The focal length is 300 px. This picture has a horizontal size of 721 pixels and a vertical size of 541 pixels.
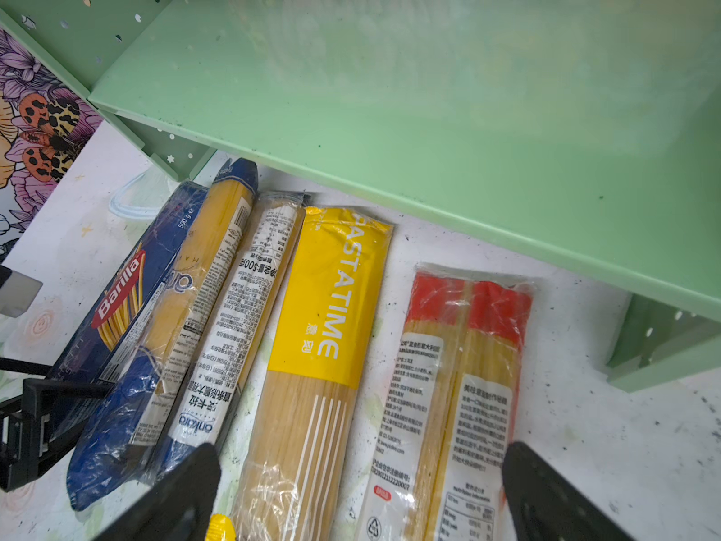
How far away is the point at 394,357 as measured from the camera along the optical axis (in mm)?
241

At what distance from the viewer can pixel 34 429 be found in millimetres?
207

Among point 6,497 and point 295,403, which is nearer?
point 295,403

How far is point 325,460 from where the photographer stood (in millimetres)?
198

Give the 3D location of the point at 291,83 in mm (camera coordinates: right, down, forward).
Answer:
(-48, -119, 214)

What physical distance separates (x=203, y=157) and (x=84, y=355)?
0.874 feet

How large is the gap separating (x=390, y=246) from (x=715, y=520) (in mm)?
255

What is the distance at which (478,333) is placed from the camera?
20.1cm

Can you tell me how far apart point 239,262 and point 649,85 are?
11.65 inches

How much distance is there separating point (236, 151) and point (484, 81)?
15.7cm

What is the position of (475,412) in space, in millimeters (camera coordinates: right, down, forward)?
(70, 81, 180)

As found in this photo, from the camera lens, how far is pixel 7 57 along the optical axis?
516mm

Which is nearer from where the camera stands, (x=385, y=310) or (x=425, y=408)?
(x=425, y=408)

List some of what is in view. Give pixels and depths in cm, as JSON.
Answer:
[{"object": "red-ended bag", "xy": [460, 374], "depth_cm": 19.2}, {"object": "yellow bag", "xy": [330, 290], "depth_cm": 24.8}]

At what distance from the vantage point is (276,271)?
0.953ft

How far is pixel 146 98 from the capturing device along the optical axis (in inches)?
10.66

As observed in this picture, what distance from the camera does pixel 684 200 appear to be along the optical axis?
111 millimetres

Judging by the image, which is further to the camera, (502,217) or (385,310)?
(385,310)
